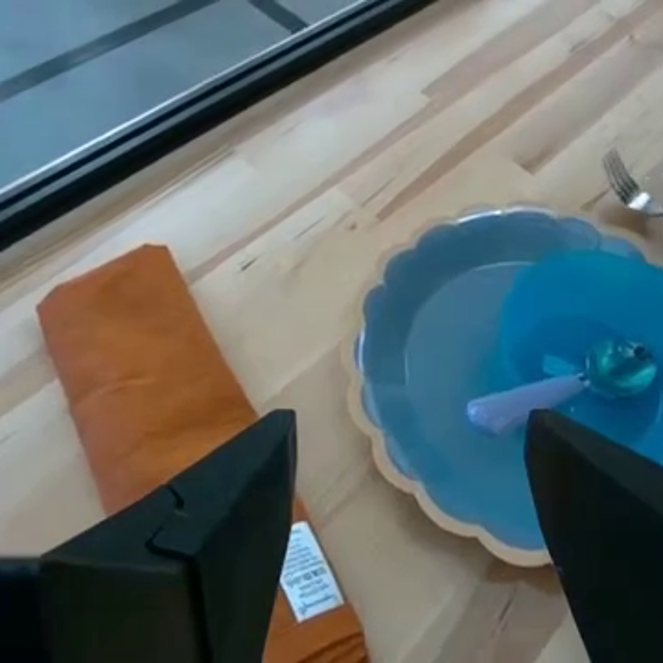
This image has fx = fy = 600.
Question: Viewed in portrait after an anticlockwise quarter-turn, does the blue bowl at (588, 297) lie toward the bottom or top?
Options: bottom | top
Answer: top

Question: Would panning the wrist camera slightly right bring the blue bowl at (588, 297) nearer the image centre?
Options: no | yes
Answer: yes

